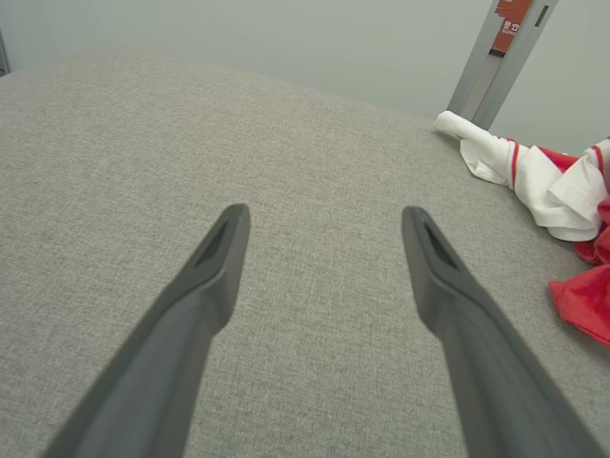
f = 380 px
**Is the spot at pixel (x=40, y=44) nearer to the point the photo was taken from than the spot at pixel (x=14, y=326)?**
no

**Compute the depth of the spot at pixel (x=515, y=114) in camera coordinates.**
28.2 inches

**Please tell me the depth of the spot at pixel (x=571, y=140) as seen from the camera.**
28.7 inches

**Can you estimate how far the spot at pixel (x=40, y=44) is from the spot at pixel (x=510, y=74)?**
37.8 inches

